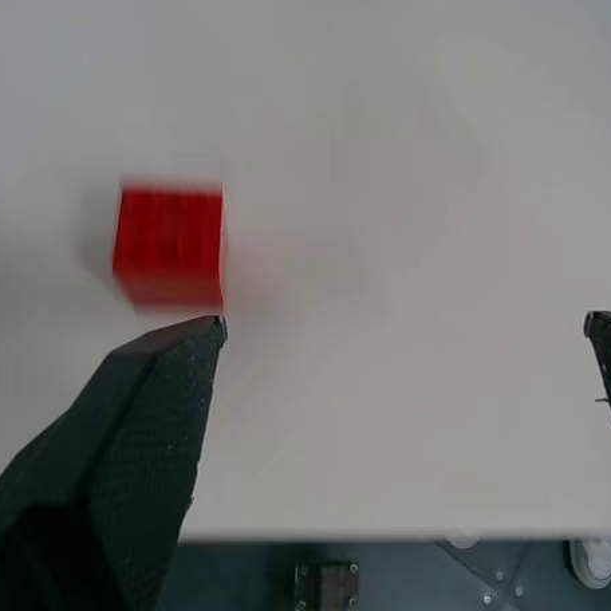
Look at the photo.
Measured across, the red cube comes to three centimetres.
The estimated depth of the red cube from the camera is seventeen centimetres.
